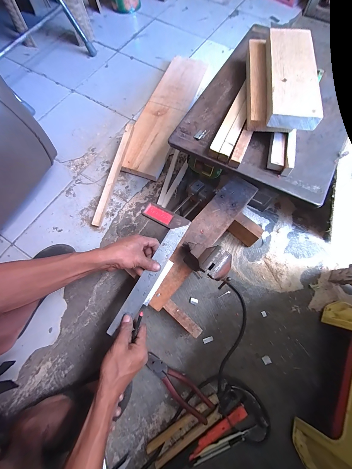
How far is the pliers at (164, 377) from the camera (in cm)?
44.4
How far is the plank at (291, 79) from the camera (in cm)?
37.6
